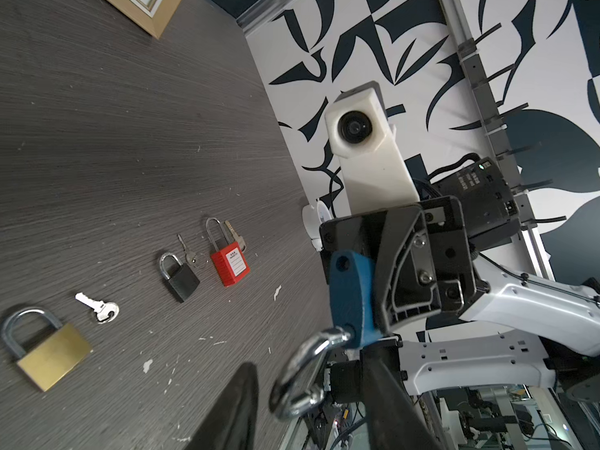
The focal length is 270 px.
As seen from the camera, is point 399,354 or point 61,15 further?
point 399,354

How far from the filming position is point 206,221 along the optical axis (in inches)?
14.89

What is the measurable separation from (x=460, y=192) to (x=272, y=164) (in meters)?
0.434

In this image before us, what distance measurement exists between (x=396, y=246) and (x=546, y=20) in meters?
0.693

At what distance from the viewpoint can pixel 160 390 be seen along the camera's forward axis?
0.859 feet

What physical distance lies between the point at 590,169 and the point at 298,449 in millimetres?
740

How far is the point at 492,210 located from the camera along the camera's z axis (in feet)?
0.724

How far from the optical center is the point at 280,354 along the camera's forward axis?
430 mm

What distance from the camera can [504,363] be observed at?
14.35 inches

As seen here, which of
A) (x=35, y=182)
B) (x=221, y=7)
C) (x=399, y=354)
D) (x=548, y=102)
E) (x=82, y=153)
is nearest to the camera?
(x=35, y=182)

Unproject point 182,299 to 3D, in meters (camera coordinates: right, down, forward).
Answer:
(-0.125, 0.074, 0.299)

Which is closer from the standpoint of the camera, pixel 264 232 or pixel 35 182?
pixel 35 182

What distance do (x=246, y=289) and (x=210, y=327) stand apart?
0.278 feet

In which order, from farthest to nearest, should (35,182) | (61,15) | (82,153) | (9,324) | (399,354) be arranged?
(399,354) > (61,15) > (82,153) > (35,182) > (9,324)

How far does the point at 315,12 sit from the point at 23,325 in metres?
0.775

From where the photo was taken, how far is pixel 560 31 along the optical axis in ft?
1.694

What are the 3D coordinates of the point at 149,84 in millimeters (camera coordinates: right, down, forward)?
(-197, -173, 367)

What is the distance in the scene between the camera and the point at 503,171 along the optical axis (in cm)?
57.5

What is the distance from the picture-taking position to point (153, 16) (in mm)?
373

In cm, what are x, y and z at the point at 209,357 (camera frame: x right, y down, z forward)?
(-10.3, 14.1, 31.7)

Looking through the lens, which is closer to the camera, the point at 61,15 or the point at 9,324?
the point at 9,324

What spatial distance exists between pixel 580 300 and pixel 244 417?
401mm

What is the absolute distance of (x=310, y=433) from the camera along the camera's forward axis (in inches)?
16.73
